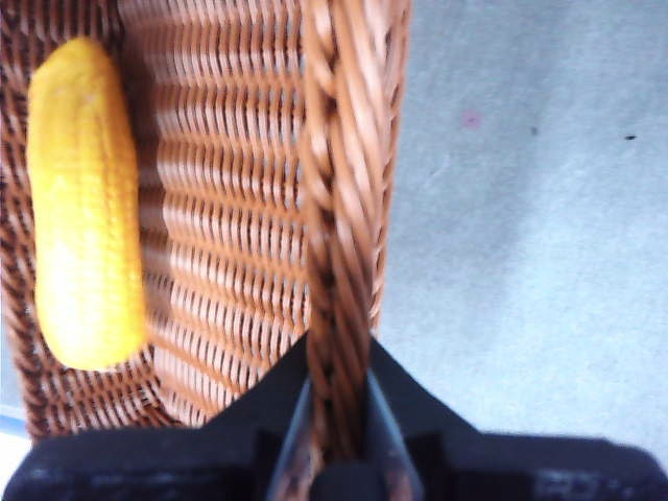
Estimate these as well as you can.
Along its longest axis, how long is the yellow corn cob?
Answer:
~14.9 cm.
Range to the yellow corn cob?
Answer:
~20.2 cm.
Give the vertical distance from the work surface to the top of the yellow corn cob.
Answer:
~12.6 cm.
